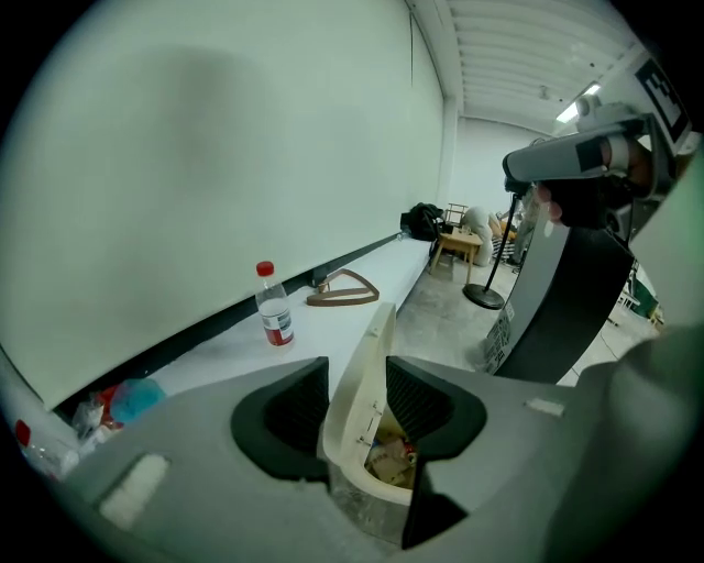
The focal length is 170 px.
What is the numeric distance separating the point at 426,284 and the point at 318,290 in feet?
4.144

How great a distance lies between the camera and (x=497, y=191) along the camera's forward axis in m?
2.375

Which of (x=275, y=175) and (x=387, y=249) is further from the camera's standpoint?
(x=387, y=249)

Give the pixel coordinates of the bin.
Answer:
[388,470]

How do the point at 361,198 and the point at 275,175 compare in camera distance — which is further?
the point at 361,198

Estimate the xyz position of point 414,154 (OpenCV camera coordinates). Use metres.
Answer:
(0.472, -0.957, 1.058)

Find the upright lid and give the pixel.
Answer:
(369,362)

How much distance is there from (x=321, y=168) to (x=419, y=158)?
1.231 meters

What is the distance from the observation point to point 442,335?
951 mm

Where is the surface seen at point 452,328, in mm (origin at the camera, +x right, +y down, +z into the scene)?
(683, 340, 1011)

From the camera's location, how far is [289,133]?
31.8cm

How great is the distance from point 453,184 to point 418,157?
2179 mm

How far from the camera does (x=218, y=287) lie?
1.013 ft

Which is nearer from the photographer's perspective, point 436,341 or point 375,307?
point 375,307

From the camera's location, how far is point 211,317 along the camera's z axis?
0.372 metres

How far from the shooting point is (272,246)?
0.402 meters

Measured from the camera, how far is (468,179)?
2.519 meters

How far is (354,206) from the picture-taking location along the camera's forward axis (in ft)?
2.140

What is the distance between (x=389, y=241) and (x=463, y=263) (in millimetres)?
1515
